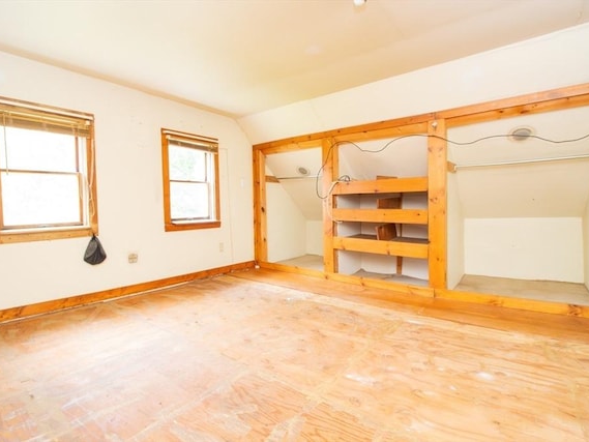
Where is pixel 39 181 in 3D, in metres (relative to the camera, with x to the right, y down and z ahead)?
(-2.26, -0.35, 2.68)

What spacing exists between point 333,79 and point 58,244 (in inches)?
118

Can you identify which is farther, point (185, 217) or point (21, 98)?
point (185, 217)

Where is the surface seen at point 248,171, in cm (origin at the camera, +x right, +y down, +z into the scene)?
(-69, -75, 463)

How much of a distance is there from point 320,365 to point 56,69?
330 cm

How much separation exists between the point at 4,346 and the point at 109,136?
6.53ft

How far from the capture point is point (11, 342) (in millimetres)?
2110

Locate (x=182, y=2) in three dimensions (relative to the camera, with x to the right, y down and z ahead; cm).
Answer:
(-68, -133, 186)

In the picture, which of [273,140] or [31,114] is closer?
[31,114]

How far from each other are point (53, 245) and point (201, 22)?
2.28 meters

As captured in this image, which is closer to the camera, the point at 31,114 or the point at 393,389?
the point at 393,389

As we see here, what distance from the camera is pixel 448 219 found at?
3.29 metres

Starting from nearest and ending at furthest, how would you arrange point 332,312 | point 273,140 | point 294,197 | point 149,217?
1. point 332,312
2. point 149,217
3. point 273,140
4. point 294,197

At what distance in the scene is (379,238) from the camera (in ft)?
12.2

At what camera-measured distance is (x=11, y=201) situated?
8.33 feet

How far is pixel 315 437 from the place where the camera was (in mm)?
1259

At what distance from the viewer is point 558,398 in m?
1.51

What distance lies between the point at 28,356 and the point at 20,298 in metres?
0.88

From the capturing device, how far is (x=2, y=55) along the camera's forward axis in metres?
2.43

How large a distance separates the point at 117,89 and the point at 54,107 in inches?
24.6

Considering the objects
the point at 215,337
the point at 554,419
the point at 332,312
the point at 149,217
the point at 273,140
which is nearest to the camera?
the point at 554,419

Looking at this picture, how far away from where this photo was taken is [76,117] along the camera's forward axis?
281cm

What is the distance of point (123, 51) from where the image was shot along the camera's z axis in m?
2.42
